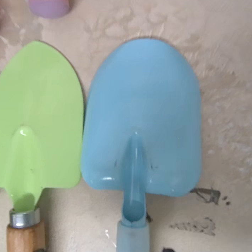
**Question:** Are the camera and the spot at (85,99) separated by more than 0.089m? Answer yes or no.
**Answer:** Yes.

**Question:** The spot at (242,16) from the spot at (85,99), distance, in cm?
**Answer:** 10.5cm.

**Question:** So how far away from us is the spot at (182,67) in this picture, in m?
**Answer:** 0.145m.

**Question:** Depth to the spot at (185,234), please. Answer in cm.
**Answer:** 14.2cm.

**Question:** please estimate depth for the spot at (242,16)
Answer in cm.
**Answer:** 14.6cm.

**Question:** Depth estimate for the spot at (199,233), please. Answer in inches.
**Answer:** 5.6in.

